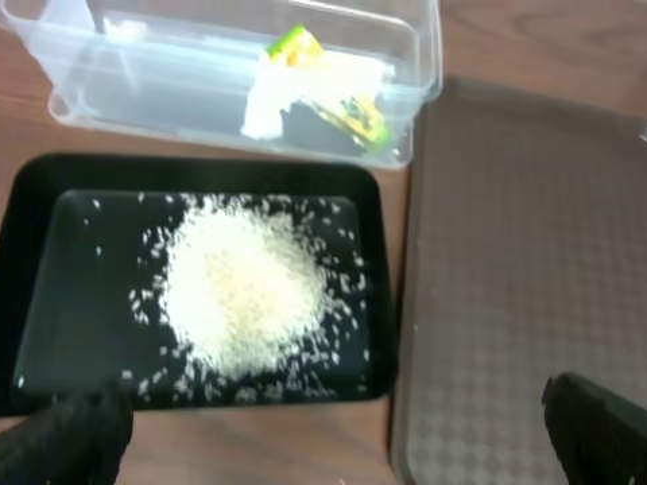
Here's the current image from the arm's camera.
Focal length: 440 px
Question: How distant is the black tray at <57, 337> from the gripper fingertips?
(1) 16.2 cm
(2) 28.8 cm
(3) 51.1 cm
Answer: 2

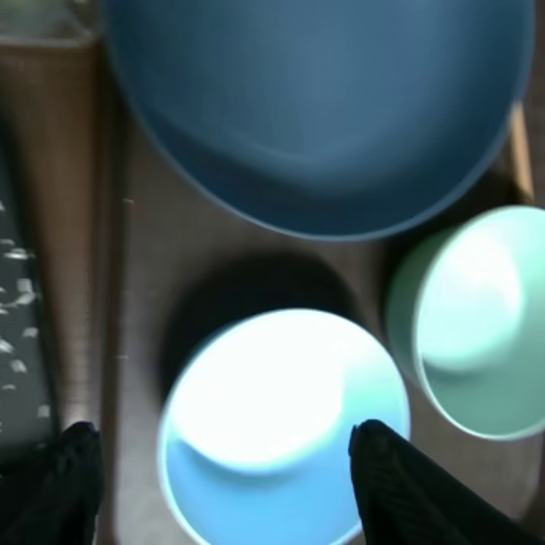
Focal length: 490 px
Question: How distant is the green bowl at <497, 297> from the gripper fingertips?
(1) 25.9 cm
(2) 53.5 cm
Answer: 1

